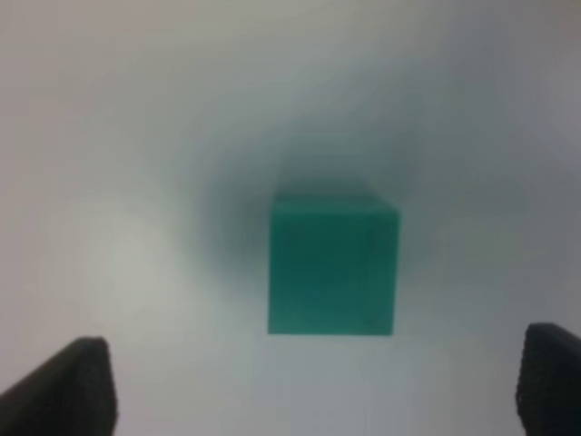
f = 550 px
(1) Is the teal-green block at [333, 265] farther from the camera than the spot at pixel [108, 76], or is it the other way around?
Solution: spot at pixel [108, 76]
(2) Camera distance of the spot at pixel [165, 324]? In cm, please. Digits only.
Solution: 22
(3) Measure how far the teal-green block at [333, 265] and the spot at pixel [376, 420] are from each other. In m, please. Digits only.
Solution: 0.08
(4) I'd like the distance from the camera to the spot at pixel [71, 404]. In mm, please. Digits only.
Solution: 100
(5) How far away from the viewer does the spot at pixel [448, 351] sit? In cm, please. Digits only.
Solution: 22
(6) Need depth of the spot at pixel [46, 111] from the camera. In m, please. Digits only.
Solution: 0.20
